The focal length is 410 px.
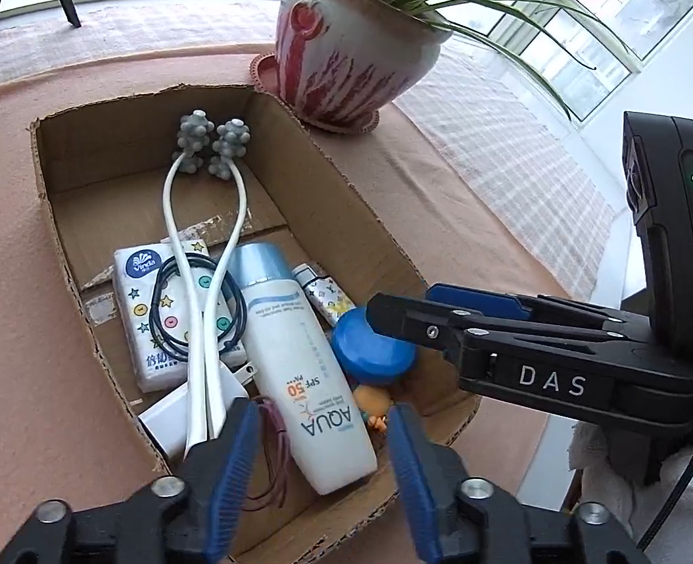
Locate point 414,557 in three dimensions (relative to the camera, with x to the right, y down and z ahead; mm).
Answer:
(44, 165, 201)

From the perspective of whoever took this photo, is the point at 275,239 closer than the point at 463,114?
Yes

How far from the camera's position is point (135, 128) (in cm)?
21.6

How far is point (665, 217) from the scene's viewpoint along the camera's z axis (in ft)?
0.305

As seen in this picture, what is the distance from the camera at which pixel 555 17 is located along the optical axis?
1.115 meters

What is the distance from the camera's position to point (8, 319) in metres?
0.161

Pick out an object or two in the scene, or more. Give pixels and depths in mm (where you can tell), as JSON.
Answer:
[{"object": "maroon hair tie", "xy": [272, 440]}, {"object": "cardboard box", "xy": [354, 223], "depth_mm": 251}]

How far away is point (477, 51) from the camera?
1.051 meters

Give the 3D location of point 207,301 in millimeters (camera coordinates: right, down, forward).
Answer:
(-64, 9, 179)

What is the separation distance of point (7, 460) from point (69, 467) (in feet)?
0.113

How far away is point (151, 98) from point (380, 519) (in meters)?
0.288

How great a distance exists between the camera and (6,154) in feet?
0.664

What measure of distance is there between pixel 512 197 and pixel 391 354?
400 mm

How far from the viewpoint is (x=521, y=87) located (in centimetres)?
106.9

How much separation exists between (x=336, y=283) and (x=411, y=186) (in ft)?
0.578

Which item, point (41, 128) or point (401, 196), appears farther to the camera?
point (401, 196)

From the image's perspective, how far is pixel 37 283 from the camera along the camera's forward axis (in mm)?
179

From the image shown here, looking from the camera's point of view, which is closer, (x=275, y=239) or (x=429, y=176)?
(x=275, y=239)
